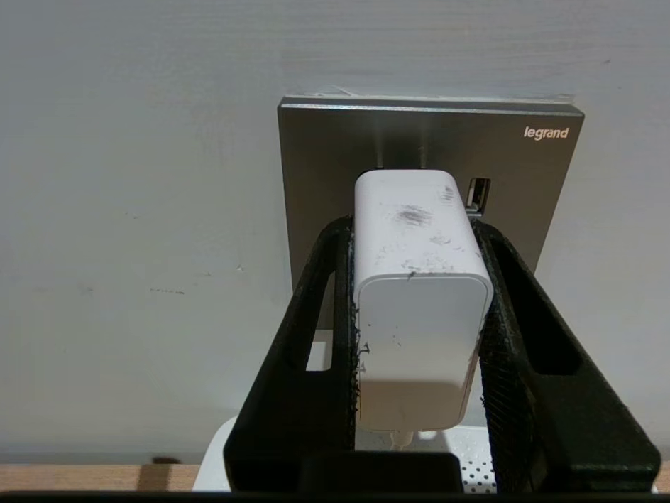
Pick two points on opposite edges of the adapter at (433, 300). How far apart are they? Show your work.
Physical size ≈ 2.9 cm
Edges: (354, 300), (491, 300)
Apparent size = 491 − 354 = 137 px
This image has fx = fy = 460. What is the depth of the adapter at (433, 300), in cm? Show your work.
Distance = focal length × physical size ÷ apparent size = 460 × 2.9 ÷ 137 = 9.7 cm
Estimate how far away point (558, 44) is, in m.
0.122
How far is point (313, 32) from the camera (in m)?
0.120
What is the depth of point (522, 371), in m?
0.081
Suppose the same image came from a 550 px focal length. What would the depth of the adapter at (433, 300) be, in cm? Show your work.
Distance = focal length × physical size ÷ apparent size = 550 × 2.9 ÷ 137 = 11.6 cm
